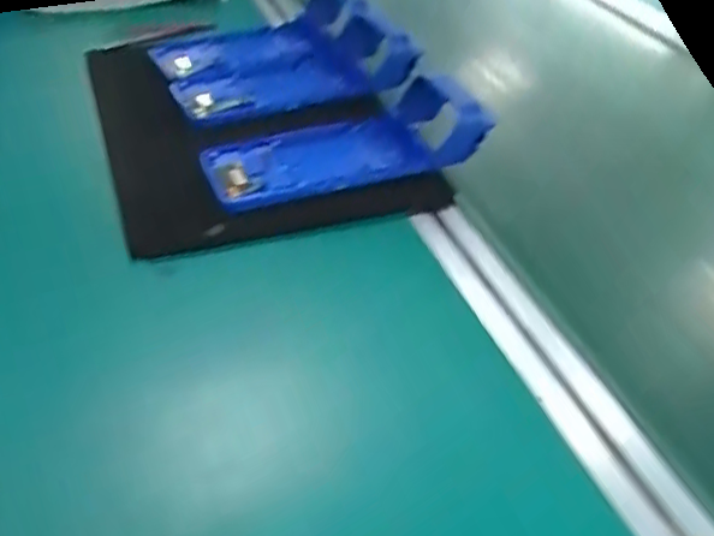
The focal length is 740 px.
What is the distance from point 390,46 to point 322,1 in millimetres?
136

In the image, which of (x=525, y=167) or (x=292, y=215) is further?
(x=525, y=167)

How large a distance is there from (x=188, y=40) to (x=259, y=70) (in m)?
0.093

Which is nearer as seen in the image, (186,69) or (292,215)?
(292,215)

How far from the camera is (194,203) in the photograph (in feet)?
3.291

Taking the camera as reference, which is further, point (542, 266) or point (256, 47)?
point (542, 266)

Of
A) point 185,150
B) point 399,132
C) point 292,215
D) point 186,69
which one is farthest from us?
point 185,150

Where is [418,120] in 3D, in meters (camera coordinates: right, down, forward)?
(0.052, -0.123, 0.613)

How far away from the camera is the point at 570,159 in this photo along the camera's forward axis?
0.935 m

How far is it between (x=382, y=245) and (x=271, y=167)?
108mm

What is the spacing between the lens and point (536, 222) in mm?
933

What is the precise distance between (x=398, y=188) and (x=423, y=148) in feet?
0.122

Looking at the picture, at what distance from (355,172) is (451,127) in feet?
0.268

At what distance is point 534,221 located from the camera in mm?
931

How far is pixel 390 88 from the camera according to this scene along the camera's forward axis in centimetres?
67.5

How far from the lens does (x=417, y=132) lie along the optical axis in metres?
0.609

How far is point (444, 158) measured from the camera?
22.80 inches

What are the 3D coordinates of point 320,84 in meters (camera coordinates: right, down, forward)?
(-0.035, -0.174, 0.699)

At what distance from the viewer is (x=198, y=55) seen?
2.396 feet

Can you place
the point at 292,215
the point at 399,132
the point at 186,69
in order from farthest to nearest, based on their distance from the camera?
1. the point at 186,69
2. the point at 399,132
3. the point at 292,215

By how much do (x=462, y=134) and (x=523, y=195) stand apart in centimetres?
37.0

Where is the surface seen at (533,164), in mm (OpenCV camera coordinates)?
(218, -129, 912)

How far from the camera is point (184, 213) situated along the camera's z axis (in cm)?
101.7
